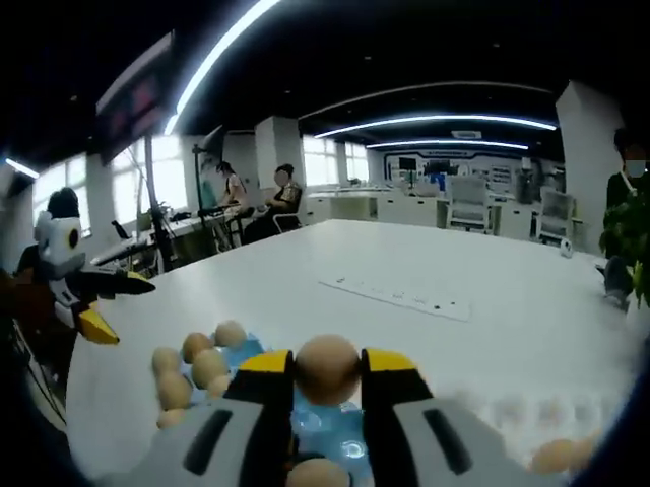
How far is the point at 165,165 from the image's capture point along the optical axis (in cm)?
298.3

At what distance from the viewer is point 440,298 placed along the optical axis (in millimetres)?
326

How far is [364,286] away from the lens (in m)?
0.401

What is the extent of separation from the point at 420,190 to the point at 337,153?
166.97 inches

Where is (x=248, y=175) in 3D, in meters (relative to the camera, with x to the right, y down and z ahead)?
(-1.806, -1.733, 4.398)

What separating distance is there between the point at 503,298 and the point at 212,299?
1.833 ft

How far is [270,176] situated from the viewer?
401.1cm

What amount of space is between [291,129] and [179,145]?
2.414 meters

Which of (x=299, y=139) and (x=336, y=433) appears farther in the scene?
(x=299, y=139)

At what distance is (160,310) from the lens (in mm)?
327

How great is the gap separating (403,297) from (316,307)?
15.0 cm

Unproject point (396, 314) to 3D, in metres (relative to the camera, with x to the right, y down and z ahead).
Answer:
(0.105, 0.096, 0.305)

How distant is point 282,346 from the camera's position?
255 mm

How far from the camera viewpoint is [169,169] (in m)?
3.075

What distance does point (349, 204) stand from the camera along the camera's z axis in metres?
3.368

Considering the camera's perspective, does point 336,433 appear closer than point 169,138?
Yes

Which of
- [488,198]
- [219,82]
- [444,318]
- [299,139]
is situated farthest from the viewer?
[299,139]
